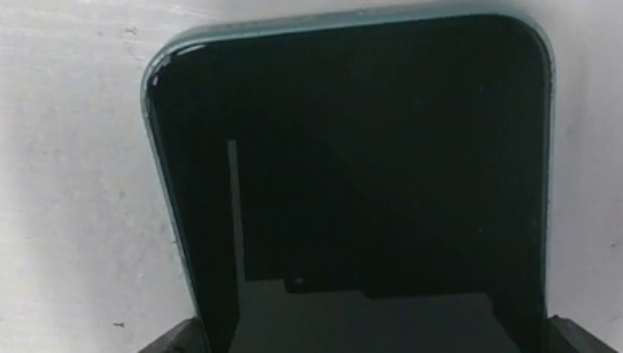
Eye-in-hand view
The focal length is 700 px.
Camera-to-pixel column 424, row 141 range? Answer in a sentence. From the lens, pixel column 424, row 141 is about 13.4 cm away.
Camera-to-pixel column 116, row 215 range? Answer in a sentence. From the lens, pixel column 116, row 215 is about 14.8 cm away.
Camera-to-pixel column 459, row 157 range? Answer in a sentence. From the lens, pixel column 459, row 157 is about 13.5 cm away.
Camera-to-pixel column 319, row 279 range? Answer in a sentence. From the lens, pixel column 319, row 279 is about 14.6 cm away.
